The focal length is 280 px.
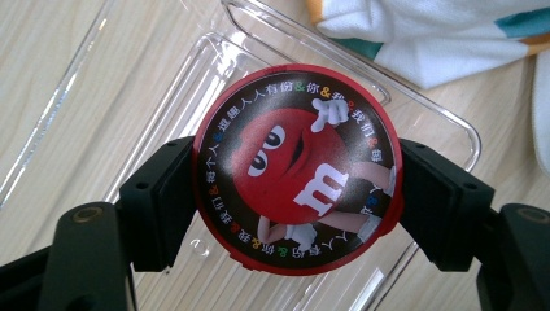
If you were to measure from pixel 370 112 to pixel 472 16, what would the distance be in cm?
8.3

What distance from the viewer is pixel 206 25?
19.1 cm

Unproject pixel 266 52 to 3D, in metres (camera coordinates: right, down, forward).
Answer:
(-0.006, -0.069, 0.187)

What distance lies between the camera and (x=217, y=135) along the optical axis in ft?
0.262

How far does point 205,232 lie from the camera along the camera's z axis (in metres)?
0.190

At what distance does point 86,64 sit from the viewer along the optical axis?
0.201 m

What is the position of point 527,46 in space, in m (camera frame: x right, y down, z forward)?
(0.135, -0.059, 0.150)

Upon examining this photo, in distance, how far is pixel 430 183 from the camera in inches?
2.73

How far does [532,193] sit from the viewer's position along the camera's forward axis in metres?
0.169

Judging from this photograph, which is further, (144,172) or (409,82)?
(409,82)

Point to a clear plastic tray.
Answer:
[448,122]

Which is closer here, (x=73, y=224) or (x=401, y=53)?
(x=73, y=224)

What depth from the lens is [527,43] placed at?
0.150 m

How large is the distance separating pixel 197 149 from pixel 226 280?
0.449ft

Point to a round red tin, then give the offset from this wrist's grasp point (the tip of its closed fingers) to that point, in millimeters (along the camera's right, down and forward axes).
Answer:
(297, 170), offset (-4, 2, -35)

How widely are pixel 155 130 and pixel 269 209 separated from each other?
0.480 ft

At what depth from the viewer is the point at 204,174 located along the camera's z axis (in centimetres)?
8.1

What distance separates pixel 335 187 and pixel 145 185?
47 mm

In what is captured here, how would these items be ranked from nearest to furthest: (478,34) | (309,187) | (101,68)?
(309,187)
(478,34)
(101,68)
